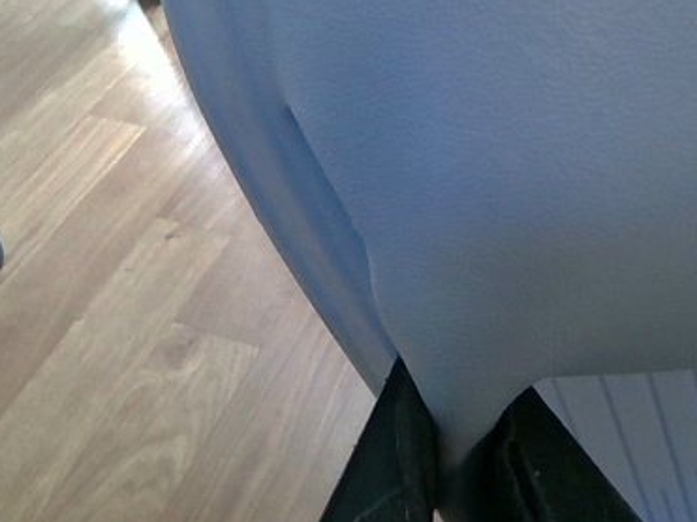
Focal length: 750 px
### Compute the norm of the vector from the spot at pixel (230, 138) to the pale blue slide at (587, 94). [millimetres]
45 millimetres

### Depth reading at the spot at pixel (247, 310)? [millimetres]
805 millimetres

### What depth would a depth sensor at the camera report for the spot at pixel (44, 192)? [millimetres]
999 millimetres

### Tell me how much more distant the spot at pixel (106, 87) is than the pale blue slide at (587, 94). [millimetres]
1068 millimetres

### distance from camera to the spot at pixel (635, 184)? [millimetres]
70 millimetres

### What's the z-distance of the spot at pixel (277, 335) from the camera? [millimetres]
776 millimetres

